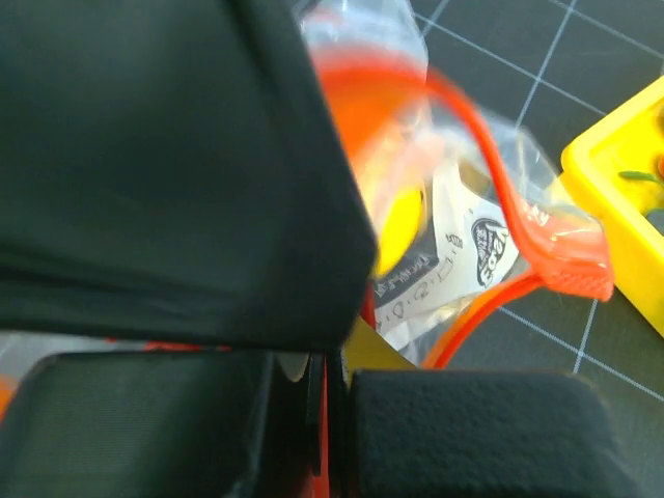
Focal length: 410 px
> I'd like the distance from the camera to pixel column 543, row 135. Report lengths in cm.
33.7 cm
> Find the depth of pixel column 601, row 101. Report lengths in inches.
14.2 in
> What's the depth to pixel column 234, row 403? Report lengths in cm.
3.9 cm
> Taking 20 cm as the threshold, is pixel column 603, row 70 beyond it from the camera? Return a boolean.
True
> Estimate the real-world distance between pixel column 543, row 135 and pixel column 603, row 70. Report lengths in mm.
111 mm
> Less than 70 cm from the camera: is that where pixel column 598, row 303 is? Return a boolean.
True
